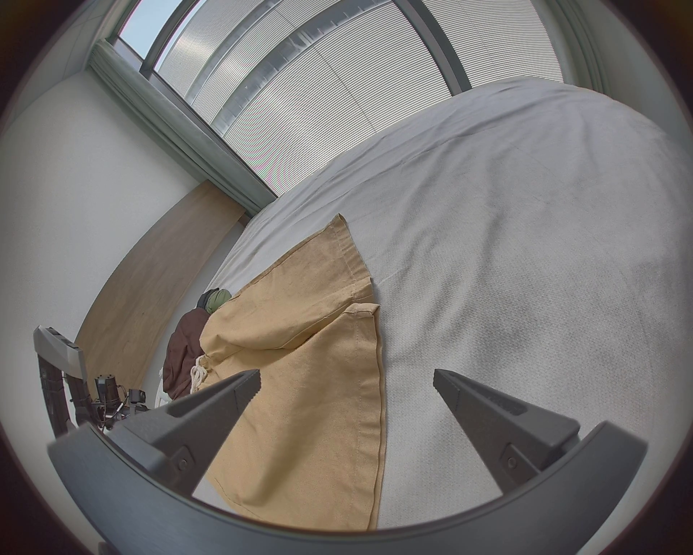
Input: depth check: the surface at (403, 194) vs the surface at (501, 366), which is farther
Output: The surface at (403, 194), by depth.
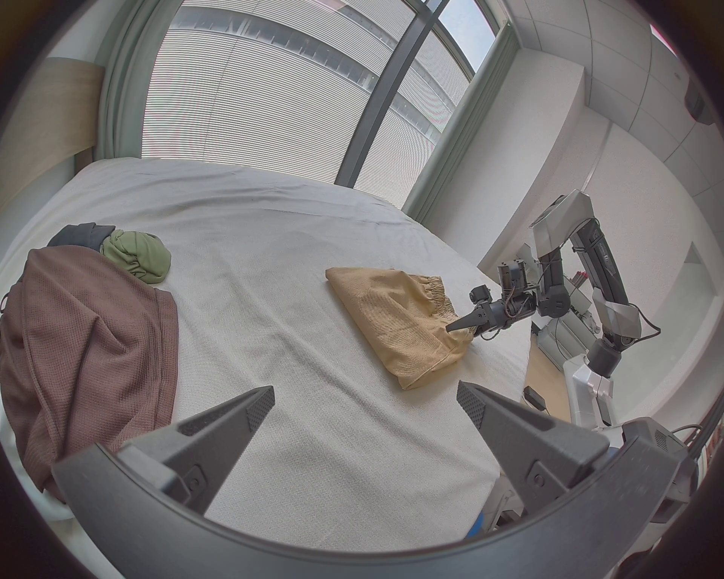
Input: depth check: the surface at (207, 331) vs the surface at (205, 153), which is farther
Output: The surface at (205, 153), by depth.
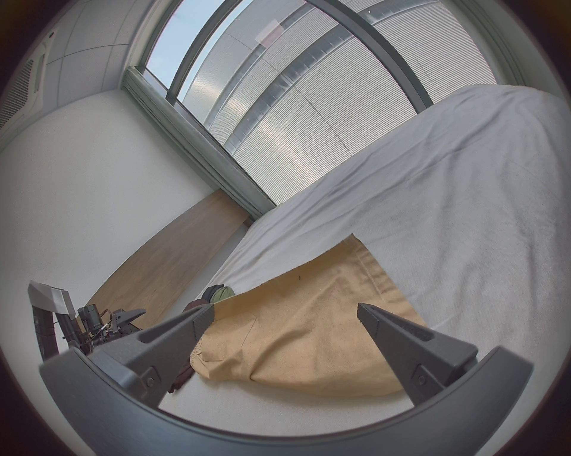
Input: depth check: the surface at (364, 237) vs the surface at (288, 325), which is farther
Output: The surface at (364, 237), by depth.
